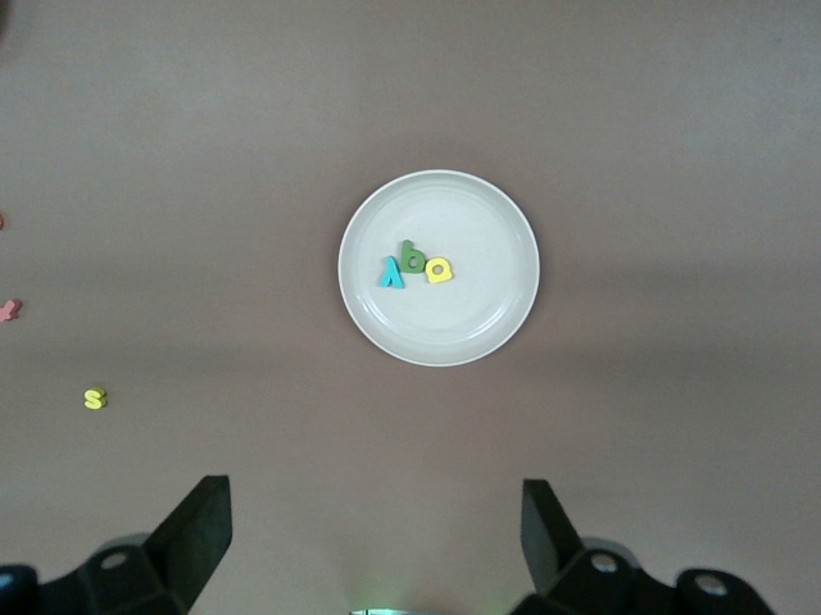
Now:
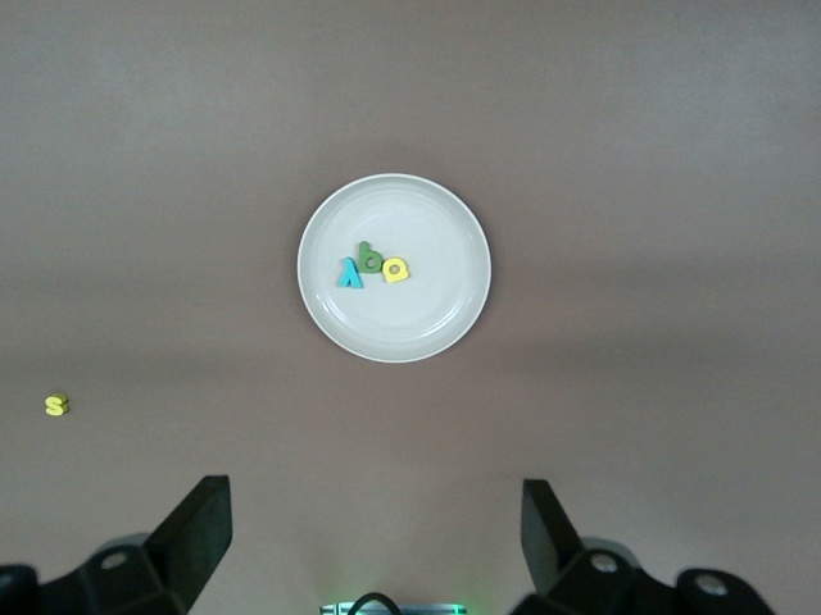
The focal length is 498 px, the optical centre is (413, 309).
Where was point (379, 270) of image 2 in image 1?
[421, 270]
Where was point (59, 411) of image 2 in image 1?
[97, 405]
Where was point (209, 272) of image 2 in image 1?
[248, 268]
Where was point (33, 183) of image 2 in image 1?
[78, 177]
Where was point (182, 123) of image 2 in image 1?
[226, 117]
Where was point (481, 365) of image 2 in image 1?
[525, 371]
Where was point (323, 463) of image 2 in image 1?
[358, 466]
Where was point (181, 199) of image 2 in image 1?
[222, 194]
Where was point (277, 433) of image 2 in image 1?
[312, 435]
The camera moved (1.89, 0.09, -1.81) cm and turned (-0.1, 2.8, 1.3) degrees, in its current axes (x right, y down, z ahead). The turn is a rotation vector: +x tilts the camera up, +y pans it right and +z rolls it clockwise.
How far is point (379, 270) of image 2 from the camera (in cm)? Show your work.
Match in image 1: (421, 270)
Lens distortion: small
Without the rotation = (421, 270) rotated by (0.1, -2.8, -1.3) degrees = (396, 269)
Disparity in x = 396 - 379 = 17 px
Pixels from centre = 396 - 413 = -17 px
Depth = (focal length * move right - pixels from centre * move ahead) / disparity = (498 * 1.89 - (-17) * (-1.81)) / 17 = (941.22 - 30.77) / 17 = 910.45 / 17 = 53.6 cm
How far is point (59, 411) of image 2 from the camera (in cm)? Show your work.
Match in image 1: (97, 405)
Lens distortion: small
Without the rotation = (97, 405) rotated by (0.1, -2.8, -1.3) degrees = (64, 415)
Disparity in x = 64 - 59 = 5 px, too small to triangulate
Estimated depth ~ 57.8 cm
